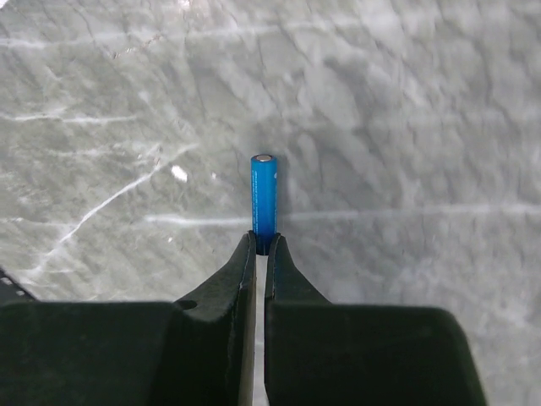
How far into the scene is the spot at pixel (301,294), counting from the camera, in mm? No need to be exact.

81

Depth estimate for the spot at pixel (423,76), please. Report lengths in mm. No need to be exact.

116

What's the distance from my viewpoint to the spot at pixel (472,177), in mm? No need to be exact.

133

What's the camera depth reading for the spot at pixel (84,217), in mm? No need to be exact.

165

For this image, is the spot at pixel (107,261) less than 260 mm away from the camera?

Yep.

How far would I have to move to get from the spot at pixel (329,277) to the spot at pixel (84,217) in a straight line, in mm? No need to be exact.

126

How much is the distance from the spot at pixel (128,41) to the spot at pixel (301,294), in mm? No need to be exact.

109

